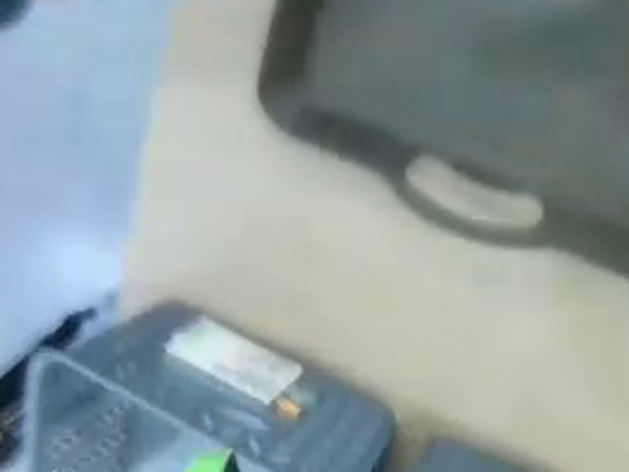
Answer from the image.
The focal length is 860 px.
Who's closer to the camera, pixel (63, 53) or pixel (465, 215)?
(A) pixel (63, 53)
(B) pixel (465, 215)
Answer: B
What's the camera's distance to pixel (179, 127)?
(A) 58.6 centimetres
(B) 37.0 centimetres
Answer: A
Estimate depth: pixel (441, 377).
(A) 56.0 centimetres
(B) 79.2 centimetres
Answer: A
